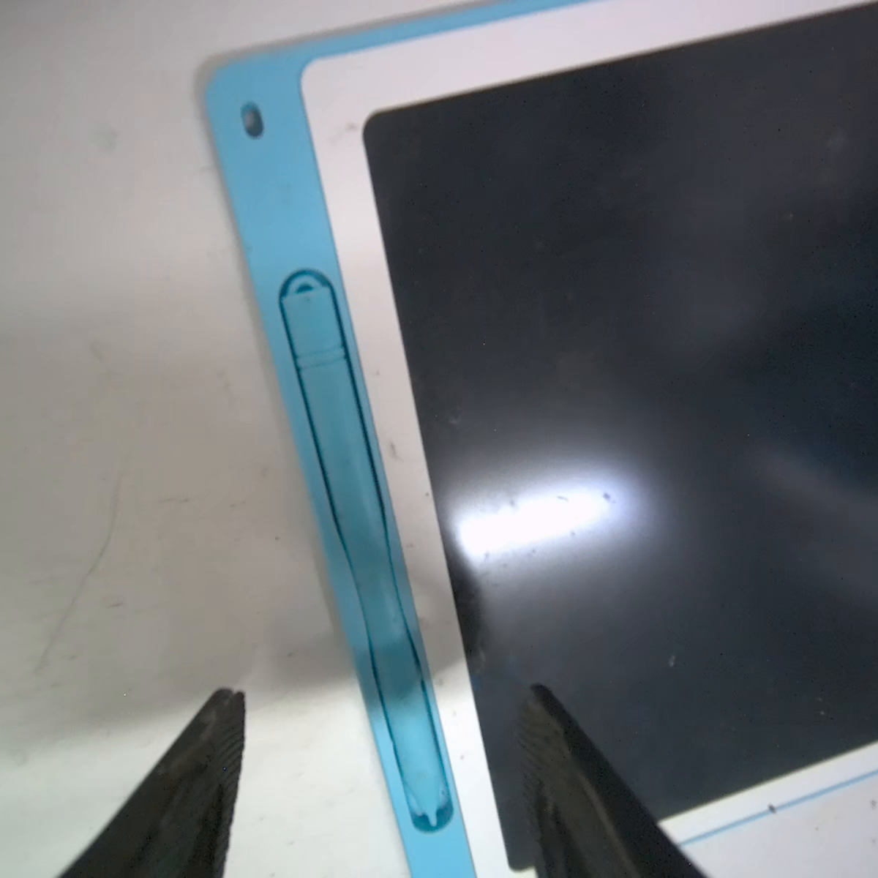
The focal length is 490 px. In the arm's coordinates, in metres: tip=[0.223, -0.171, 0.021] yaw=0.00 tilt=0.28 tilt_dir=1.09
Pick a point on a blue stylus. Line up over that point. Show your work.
Blue stylus: pixel (306, 294)
Where the gripper would land: (374, 655)
Gap right in the picture ~ -0.012 m
Gap up in the picture ~ 0.073 m
Picture right, in the arm's axes = (cos(yaw), sin(yaw)) = (cos(0.00), sin(0.00)) = (1.000, 0.000)
Picture up, in the arm's axes = (-sin(yaw), cos(yaw)) = (0.000, 1.000)
Move = gap right * picture right + gap up * picture up = -0.012 * (1.000, 0.000) + 0.073 * (0.000, 1.000) = (-0.012, 0.073) m
Goal = tip + move = (0.223, -0.171) + (-0.012, 0.073) = (0.211, -0.098) m
Distance to move = sqrt((-0.012)**2 + 0.073**2) = 0.074 m
Lined up already (within 0.02 m)? 0.074 >= 0.02, so no
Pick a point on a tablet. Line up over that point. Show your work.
Tablet: pixel (692, 251)
Where the gripper would land: (374, 655)
Gap right in the picture ~ 0.066 m
Gap up in the picture ~ 0.081 m
Picture right, in the arm's axes = (cos(yaw), sin(yaw)) = (cos(0.00), sin(0.00)) = (1.000, 0.000)
Picture up, in the arm's axes = (-sin(yaw), cos(yaw)) = (0.000, 1.000)
Move = gap right * picture right + gap up * picture up = 0.066 * (1.000, 0.000) + 0.081 * (0.000, 1.000) = (0.066, 0.081) m
Goal = tip + move = (0.223, -0.171) + (0.066, 0.081) = (0.289, -0.090) m
Distance to move = sqrt(0.066**2 + 0.081**2) = 0.104 m
Lined up already (within 0.02 m)? 0.104 >= 0.02, so no
